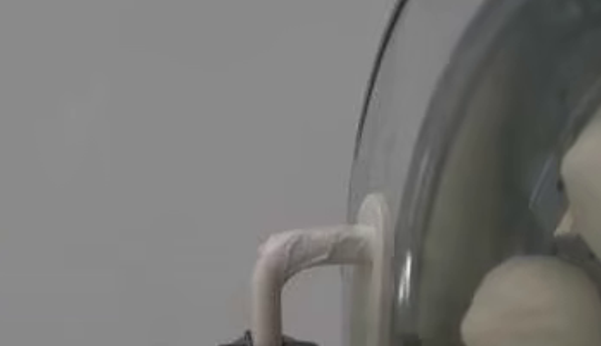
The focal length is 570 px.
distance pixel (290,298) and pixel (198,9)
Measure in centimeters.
27.4 cm.

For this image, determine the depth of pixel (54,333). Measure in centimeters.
46.9 cm.

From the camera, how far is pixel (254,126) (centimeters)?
51.4 cm.

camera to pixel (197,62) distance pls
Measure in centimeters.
51.0 cm.

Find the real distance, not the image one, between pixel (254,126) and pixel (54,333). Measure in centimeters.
25.6 cm.

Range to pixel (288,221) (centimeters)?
51.3 cm.

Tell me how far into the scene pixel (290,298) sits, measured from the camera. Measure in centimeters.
51.5 cm.

